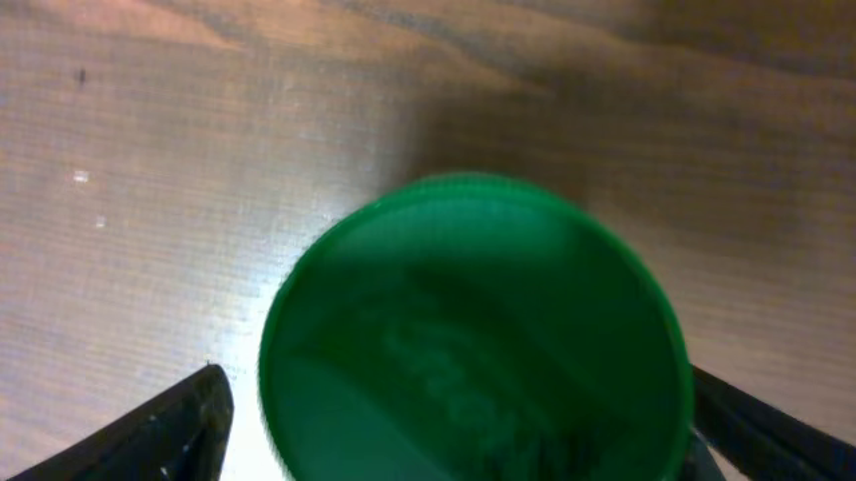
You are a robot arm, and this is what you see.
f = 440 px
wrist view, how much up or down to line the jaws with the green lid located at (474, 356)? A correction of 2.5 centimeters up.
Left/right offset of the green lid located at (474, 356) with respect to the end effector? 0.8 centimeters right to line up with the green lid located at (474, 356).
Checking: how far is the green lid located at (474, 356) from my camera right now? It's about 7.0 centimeters away.
